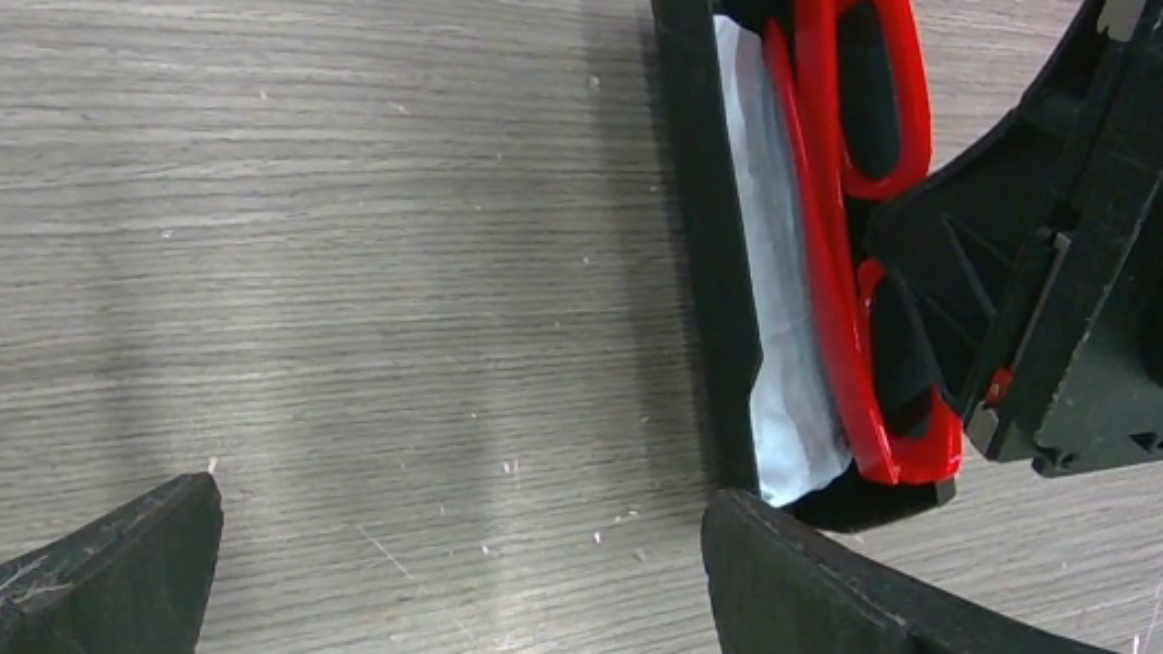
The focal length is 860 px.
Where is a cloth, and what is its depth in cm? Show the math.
Location: (784, 295)
Edges: (752, 32), (806, 494)
Size in the image = √((806 − 752)² + (494 − 32)²) = 465 px
Real size ≈ 13.5 cm
Distance = focal length × real size / size in the image = 860 × 13.5 / 465 = 25.0 cm
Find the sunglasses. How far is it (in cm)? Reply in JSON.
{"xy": [859, 205], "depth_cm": 23.4}
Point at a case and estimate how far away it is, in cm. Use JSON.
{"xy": [703, 205], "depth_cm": 23.5}
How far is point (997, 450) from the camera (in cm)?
16.4
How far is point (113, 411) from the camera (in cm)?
19.3
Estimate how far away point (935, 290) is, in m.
0.211
